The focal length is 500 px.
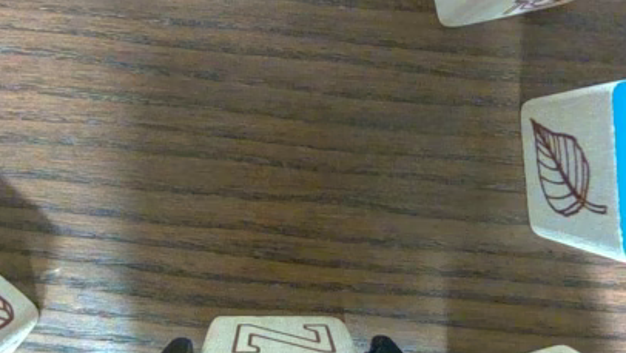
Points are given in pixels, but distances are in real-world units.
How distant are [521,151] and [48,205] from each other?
10.5cm

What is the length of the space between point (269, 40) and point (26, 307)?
77mm

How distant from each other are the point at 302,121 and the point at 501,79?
44mm

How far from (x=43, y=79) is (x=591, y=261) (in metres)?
0.13

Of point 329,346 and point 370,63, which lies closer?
point 329,346

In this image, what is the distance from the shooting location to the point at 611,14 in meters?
0.11

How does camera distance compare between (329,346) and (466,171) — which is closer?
(329,346)

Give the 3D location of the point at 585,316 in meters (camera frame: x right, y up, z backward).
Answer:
(0.061, -0.032, -0.116)

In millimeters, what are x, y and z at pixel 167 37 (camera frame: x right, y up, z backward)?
(-31, 30, -106)

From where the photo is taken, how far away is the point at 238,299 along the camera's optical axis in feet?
0.36

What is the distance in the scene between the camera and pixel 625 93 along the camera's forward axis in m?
0.08

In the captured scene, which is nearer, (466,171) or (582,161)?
(582,161)

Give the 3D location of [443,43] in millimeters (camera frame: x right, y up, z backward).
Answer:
(28, 28, -111)

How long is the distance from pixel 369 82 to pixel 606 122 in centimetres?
4.5

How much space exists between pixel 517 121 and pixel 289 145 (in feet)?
0.17

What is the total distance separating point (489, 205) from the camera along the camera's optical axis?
113mm

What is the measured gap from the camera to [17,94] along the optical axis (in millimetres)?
104

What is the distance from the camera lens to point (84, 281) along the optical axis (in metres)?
0.11

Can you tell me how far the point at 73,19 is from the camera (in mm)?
104

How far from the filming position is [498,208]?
0.11 meters

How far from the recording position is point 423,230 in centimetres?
11.2
